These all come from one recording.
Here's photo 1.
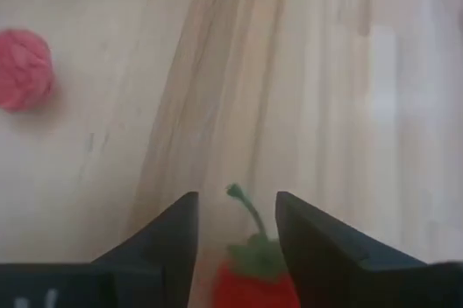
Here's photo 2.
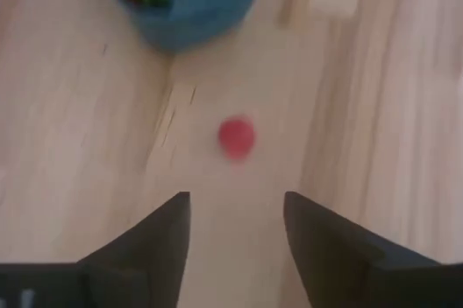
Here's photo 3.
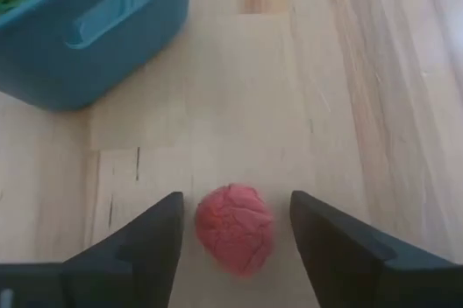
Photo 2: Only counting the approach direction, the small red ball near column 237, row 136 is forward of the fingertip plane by 8.7 cm.
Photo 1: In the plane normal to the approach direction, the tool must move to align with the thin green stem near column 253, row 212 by 0.8 cm right and 1.9 cm down.
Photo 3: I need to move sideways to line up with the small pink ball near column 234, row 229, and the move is 0.4 cm left.
